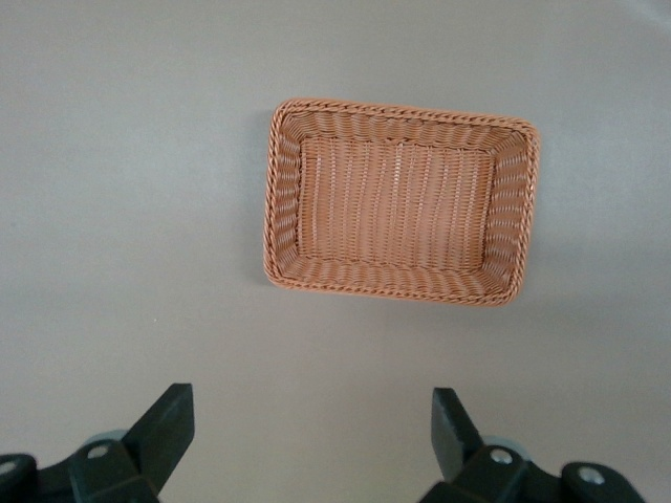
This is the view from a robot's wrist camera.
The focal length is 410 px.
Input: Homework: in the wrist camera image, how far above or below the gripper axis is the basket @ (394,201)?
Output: Jog 10.3 cm up.
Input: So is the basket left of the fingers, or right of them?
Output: Pretty sure it's right.
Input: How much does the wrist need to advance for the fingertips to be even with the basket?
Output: Close to 42.8 cm.
